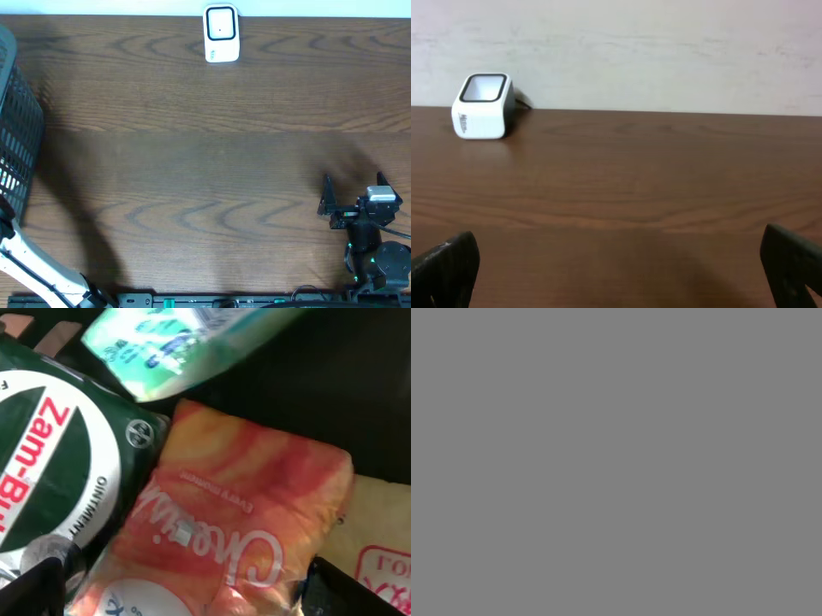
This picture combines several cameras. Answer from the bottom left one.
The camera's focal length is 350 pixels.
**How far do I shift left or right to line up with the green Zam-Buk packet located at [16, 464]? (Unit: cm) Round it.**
4 centimeters left.

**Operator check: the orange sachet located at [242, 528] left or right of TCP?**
Right.

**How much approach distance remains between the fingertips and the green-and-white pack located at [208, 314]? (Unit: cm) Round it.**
About 2 centimeters.

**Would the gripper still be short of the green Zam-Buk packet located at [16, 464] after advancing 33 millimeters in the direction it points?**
Nope.

